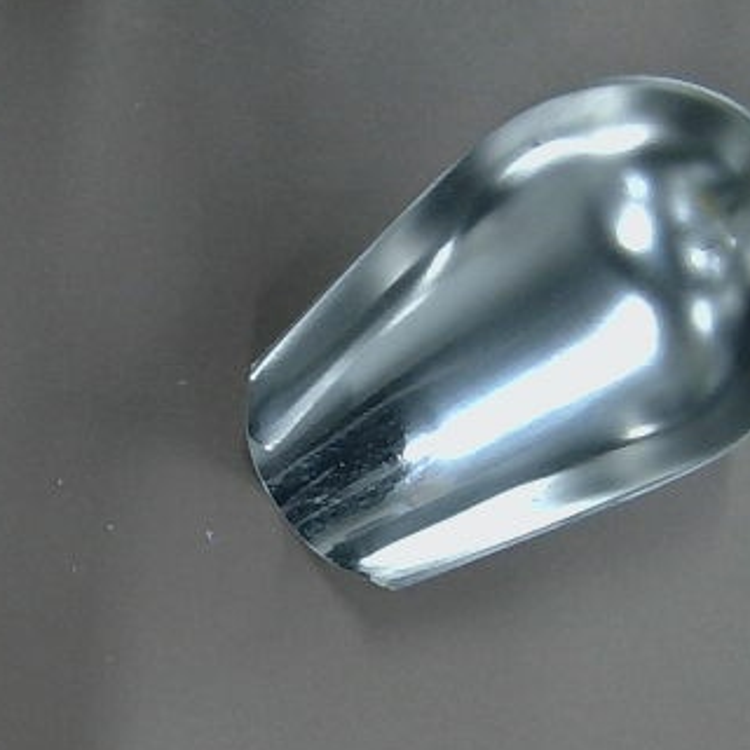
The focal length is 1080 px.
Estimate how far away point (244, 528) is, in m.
0.298
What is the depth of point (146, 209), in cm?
29.8
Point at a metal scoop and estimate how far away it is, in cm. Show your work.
Location: (594, 305)
Edge pixels: (559, 99), (713, 458)
Size in the image = sqrt((713 - 559)^2 + (458 - 99)^2) = 391 px
True size: about 9.5 cm
Distance = focal length * true size / size in the image = 1080 * 9.5 / 391 = 26.2 cm
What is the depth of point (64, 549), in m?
0.297
